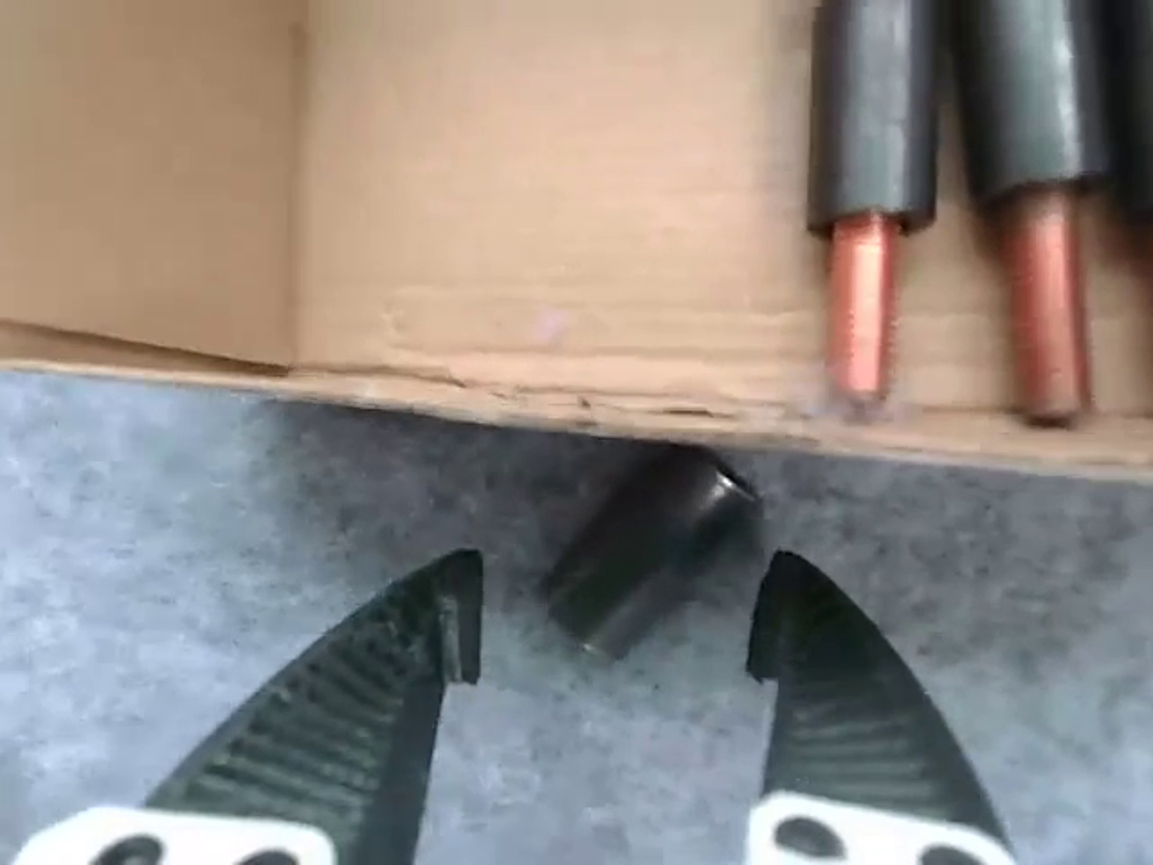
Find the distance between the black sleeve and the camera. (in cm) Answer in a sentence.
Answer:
The black sleeve lies at roughly 13.7 centimetres from the camera.
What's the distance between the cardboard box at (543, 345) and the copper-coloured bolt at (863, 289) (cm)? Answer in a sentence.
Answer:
As the crow flies, the cardboard box to the copper-coloured bolt is 5.6 centimetres.
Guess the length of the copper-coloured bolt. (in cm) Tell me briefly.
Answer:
The estimated length of the copper-coloured bolt is 2.9 centimetres.
